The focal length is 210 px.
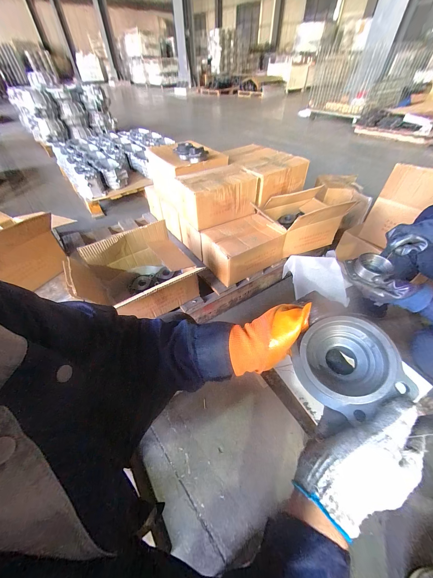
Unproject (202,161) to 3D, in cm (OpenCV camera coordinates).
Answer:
(-6.4, -59.0, 100.0)

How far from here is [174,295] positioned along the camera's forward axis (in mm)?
803

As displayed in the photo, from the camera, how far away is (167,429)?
0.721m

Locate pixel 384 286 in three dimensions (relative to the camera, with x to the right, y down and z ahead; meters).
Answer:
(0.406, -0.006, 0.518)

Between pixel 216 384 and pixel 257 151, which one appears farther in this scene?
pixel 257 151

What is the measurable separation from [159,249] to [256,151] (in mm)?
803

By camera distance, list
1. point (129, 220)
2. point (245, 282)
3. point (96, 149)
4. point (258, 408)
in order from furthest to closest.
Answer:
point (96, 149) → point (129, 220) → point (245, 282) → point (258, 408)

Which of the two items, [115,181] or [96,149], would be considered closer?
[115,181]

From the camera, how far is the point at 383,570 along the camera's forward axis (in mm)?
513

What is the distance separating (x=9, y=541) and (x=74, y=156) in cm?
232.2

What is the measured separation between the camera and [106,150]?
1.977m

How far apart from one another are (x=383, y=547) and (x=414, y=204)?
1.098 metres

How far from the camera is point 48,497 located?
135 millimetres

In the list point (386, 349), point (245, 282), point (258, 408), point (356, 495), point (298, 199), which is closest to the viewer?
point (356, 495)

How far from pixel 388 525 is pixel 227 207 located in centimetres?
111.8

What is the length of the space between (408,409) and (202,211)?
0.876m

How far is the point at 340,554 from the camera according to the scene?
6.47 inches

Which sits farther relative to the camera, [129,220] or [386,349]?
[129,220]

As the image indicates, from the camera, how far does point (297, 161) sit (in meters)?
1.030

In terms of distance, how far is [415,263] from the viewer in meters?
0.693

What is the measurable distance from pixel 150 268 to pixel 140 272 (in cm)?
4.5

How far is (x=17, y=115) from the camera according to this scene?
184.3cm

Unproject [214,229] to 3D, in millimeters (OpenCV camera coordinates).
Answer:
(-7, -267, 972)
